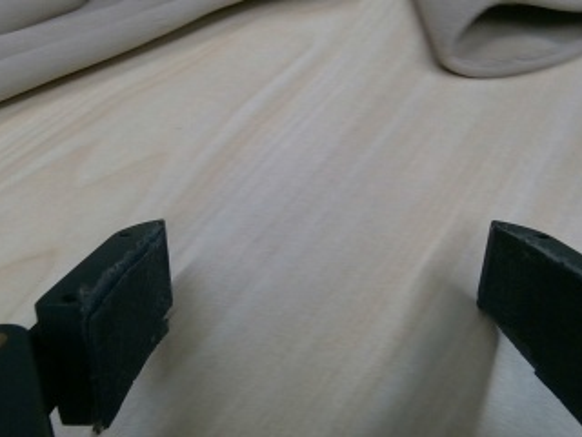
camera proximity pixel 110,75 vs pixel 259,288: pixel 259,288
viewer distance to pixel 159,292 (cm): 8.4
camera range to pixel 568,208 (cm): 11.9
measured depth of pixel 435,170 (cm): 12.6
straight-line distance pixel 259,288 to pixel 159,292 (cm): 3.1
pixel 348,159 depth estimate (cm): 12.7
